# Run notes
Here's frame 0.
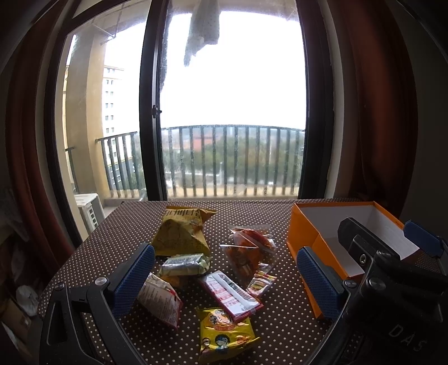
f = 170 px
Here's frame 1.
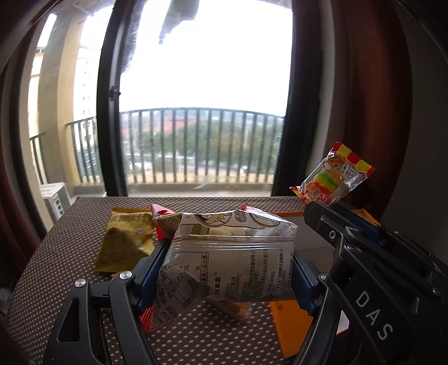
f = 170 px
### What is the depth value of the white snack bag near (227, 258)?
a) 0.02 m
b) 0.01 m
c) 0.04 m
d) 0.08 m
d)

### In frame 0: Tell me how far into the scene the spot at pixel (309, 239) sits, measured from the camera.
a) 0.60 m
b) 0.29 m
b)

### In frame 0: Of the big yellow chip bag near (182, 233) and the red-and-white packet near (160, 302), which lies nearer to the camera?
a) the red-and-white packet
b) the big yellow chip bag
a)

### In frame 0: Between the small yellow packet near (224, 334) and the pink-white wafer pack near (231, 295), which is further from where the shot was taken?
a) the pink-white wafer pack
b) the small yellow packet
a)

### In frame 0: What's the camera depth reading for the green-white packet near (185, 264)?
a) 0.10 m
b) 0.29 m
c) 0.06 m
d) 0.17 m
b)

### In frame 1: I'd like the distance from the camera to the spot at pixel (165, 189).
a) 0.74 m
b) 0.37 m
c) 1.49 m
a)

